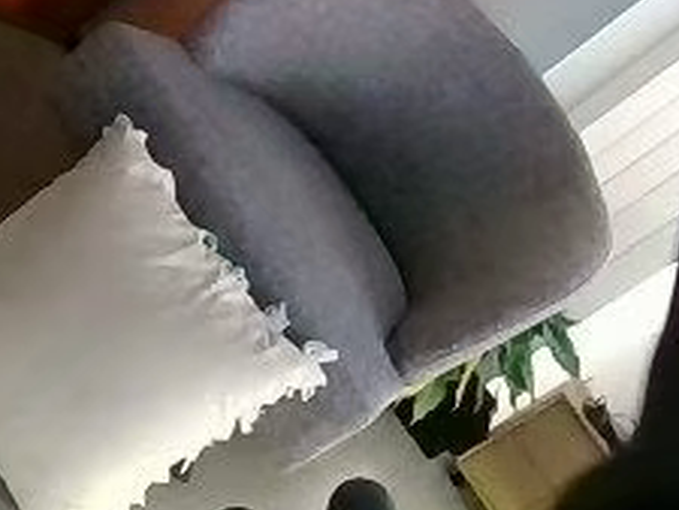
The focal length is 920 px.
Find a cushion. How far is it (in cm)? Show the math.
Pixel: (92, 339)
Edges: (21, 208), (193, 456)
Span in the image = sqrt((193 - 21)^2 + (456 - 208)^2) = 302 px
Physical span: about 37.4 cm
Distance = focal length * physical span / span in the image = 920 * 37.4 / 302 = 113.9 cm
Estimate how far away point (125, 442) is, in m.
1.113
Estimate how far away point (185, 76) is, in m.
1.337
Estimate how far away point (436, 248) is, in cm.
167.4
